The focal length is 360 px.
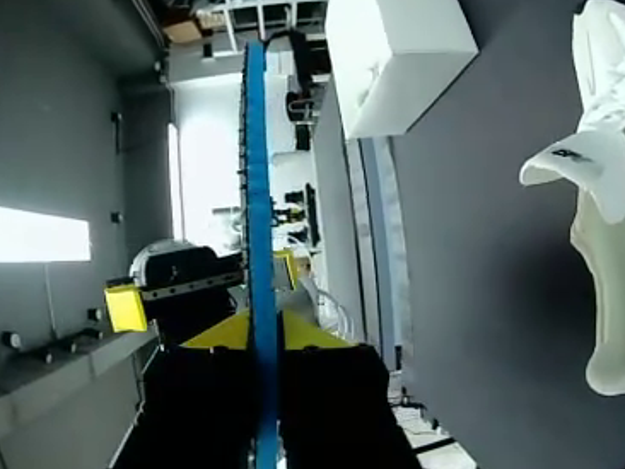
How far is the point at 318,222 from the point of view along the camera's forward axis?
13.446ft

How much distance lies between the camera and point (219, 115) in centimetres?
467.0

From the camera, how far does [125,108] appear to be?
455.6 cm

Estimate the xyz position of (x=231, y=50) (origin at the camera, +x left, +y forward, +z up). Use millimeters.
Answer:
(1126, 4540, 2624)

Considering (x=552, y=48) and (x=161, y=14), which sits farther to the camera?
(x=161, y=14)

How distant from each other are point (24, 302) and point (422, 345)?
321.5 cm

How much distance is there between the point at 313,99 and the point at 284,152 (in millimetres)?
848

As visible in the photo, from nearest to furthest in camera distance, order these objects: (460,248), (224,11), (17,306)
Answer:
(460,248) → (17,306) → (224,11)

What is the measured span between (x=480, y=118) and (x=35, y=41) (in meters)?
3.901

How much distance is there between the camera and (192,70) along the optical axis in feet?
15.122

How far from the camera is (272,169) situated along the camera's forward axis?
13.975 ft

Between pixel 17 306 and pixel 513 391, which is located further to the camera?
pixel 17 306

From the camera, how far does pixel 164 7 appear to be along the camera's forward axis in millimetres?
3893

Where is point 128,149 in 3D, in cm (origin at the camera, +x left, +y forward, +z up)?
(263.9, 457.6, 118.2)

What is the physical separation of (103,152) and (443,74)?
15.347 ft

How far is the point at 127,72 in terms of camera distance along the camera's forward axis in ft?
14.201

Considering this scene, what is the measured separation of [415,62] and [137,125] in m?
5.125

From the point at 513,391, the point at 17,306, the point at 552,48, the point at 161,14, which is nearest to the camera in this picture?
the point at 552,48

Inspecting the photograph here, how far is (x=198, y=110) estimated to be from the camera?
469.8 cm

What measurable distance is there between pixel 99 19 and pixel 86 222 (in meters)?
2.736

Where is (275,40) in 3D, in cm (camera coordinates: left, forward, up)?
(36.2, 346.2, 209.9)

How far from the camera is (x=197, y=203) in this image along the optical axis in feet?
15.560

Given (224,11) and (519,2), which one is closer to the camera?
(519,2)
